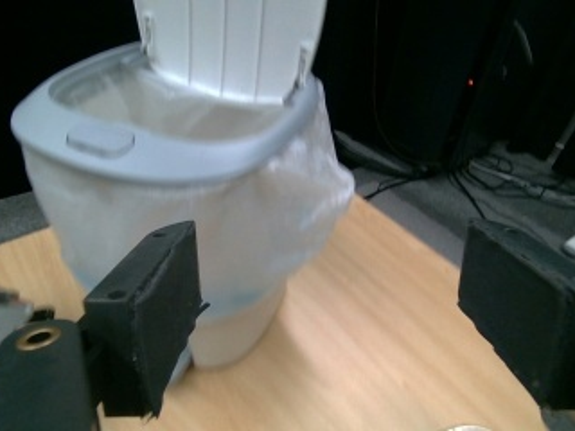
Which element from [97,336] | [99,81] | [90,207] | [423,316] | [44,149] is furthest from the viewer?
[423,316]

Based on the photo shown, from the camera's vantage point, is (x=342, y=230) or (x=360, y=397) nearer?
(x=360, y=397)

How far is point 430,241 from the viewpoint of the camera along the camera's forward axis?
4.948ft

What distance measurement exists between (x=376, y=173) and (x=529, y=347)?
1.82 m

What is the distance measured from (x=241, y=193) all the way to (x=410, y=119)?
5.304 feet

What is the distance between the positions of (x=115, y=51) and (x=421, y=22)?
1.44m

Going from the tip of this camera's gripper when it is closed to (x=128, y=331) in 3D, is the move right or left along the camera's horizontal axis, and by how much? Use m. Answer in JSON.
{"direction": "left", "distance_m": 0.038}

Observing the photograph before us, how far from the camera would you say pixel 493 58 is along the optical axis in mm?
1390

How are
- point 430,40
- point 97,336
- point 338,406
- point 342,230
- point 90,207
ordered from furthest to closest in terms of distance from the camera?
point 430,40 > point 342,230 > point 338,406 > point 90,207 > point 97,336

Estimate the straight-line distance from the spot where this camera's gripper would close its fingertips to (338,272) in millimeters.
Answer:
380

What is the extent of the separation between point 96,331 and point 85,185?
7.65 inches

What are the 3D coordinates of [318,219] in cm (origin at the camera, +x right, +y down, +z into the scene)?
(2.2, 0.3, 27.3)

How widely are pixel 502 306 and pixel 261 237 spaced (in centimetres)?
19.2

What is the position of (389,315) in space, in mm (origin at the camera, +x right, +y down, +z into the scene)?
(116, 114, 441)

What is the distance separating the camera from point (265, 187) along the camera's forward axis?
242 millimetres

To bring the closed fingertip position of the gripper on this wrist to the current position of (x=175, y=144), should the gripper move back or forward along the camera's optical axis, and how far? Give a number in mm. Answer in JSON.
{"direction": "forward", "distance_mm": 113}

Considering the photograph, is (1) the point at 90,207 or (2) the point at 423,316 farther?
(2) the point at 423,316

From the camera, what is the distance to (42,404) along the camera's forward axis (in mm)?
50

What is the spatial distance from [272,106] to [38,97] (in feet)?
0.55

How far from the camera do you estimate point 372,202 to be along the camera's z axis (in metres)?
1.67

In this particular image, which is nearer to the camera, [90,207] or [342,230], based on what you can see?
[90,207]

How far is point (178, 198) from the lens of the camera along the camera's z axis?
0.22 meters

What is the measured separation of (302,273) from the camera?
47.8 cm

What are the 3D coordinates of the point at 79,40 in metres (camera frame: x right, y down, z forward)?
(-0.669, -0.566, 1.267)

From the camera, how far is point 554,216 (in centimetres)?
167.8

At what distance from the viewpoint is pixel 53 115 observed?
243mm

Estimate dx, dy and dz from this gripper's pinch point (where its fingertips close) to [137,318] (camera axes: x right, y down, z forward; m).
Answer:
(-0.037, 0.009, -0.047)
